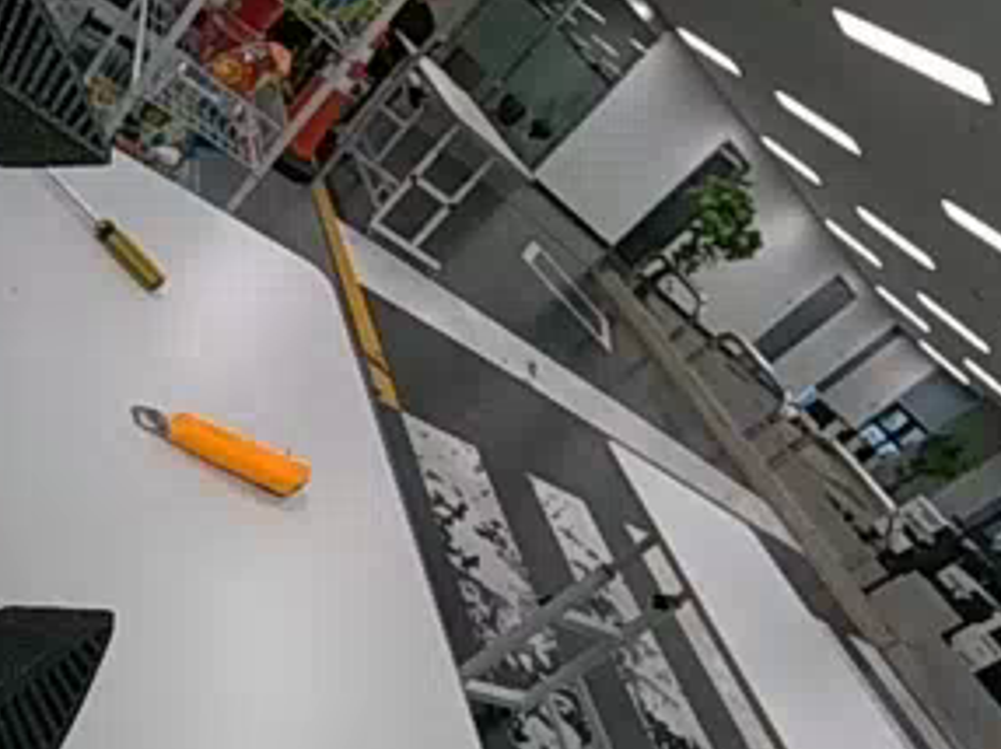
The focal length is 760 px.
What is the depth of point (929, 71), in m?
4.295
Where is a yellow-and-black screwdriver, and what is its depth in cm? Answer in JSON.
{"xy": [110, 236], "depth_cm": 68.9}
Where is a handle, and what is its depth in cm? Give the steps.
Location: (253, 463)
Edge pixels: (170, 428), (306, 484)
Apparent size = √((306 - 170)² + (484 - 428)²) = 147 px
True size ≈ 11.6 cm
Distance from the camera = focal length × true size / apparent size = 760 × 11.6 / 147 = 60.0 cm
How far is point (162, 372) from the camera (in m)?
0.626
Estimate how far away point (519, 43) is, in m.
7.190
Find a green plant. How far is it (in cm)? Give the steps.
Location: (722, 239)
Edge pixels: (704, 181), (719, 260)
Apparent size = √((719 - 704)² + (260 - 181)²) = 80 px
True size ≈ 81.4 cm
Distance from the camera = focal length × true size / apparent size = 760 × 81.4 / 80 = 773.3 cm
